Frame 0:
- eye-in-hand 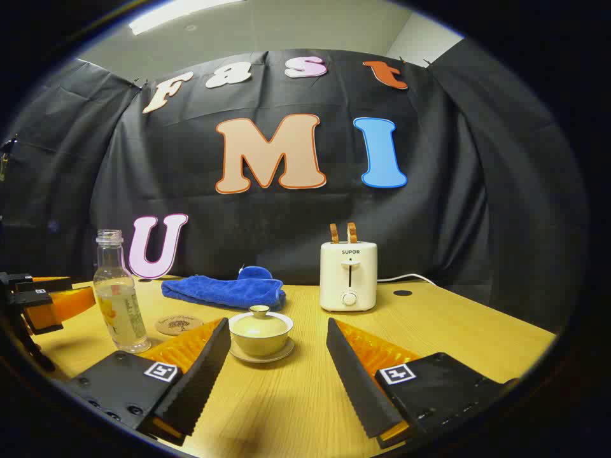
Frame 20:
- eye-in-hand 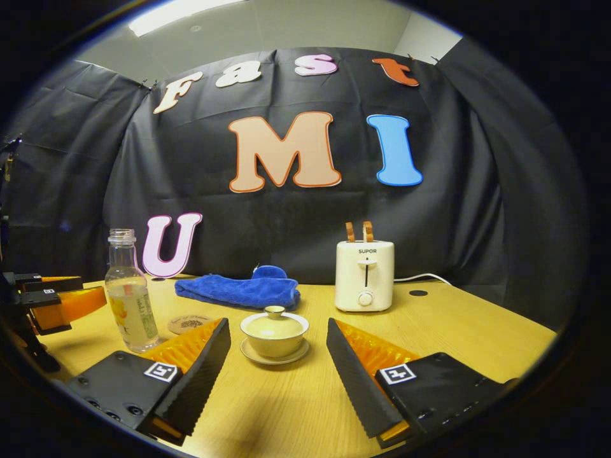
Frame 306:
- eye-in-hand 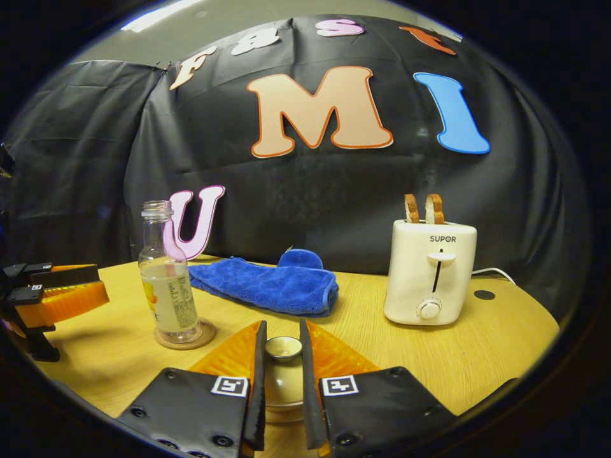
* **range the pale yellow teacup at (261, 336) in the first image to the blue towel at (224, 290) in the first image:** 12 inches
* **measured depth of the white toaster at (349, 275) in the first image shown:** 17 inches
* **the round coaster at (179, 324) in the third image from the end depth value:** 12 inches
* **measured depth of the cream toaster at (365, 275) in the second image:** 16 inches
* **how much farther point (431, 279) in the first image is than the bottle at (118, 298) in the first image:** 18 inches
